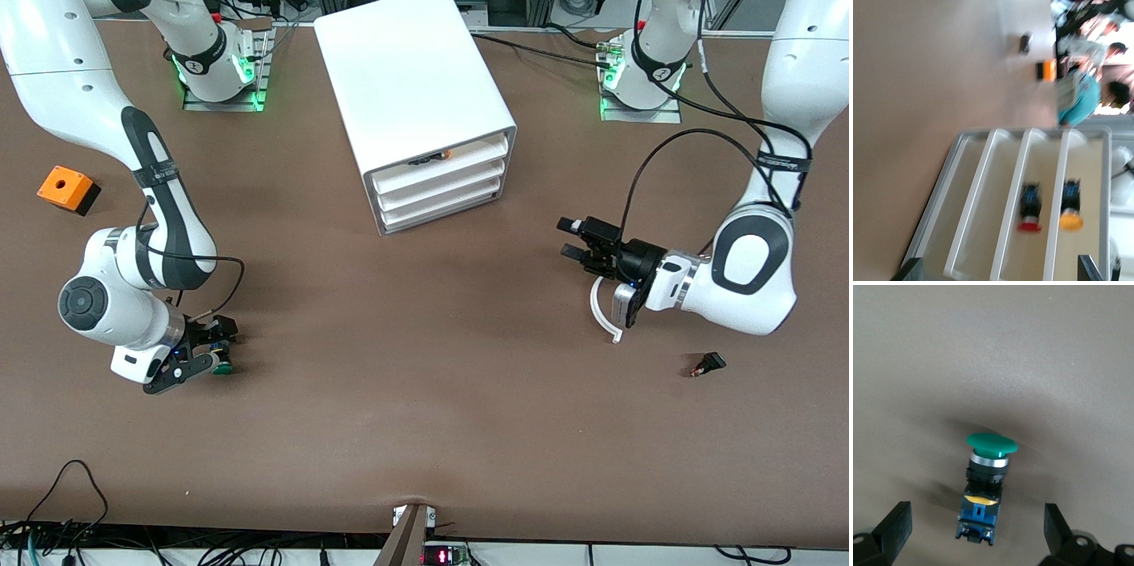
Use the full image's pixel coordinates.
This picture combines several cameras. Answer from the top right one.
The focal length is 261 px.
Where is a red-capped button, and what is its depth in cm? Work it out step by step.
Location: (1030, 211)
Opposite edges: (1029, 231), (1031, 183)
Size in pixels = √((1031 - 1029)² + (231 - 183)²) = 48 px
True size ≈ 8.0 cm
Distance from the camera = focal length · true size / size in pixels = 261 · 8.0 / 48 = 43.5 cm
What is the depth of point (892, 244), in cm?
36.8
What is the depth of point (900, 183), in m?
0.379
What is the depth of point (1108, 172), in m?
0.386
